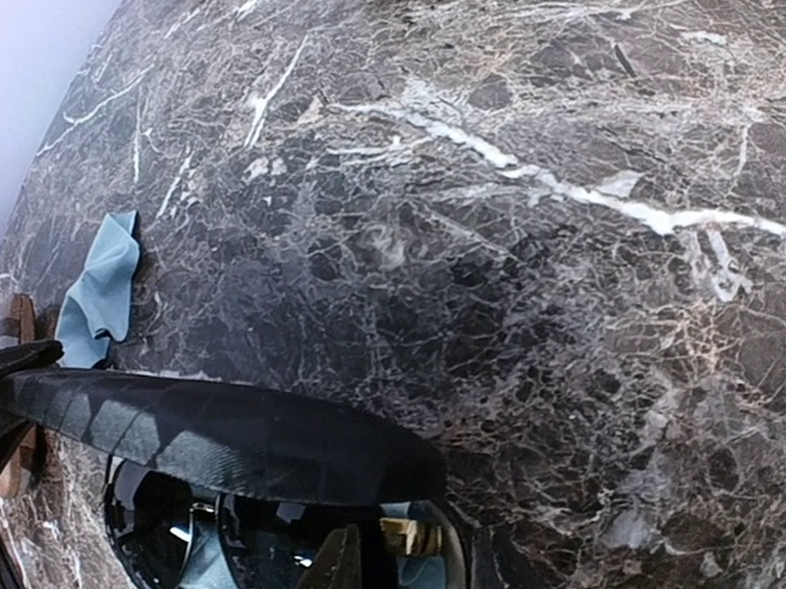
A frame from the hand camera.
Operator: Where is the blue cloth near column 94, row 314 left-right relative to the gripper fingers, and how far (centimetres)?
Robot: left: 16.9
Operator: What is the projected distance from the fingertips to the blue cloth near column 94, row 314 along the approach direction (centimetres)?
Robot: 13.0
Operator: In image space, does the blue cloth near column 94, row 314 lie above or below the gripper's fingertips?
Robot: above
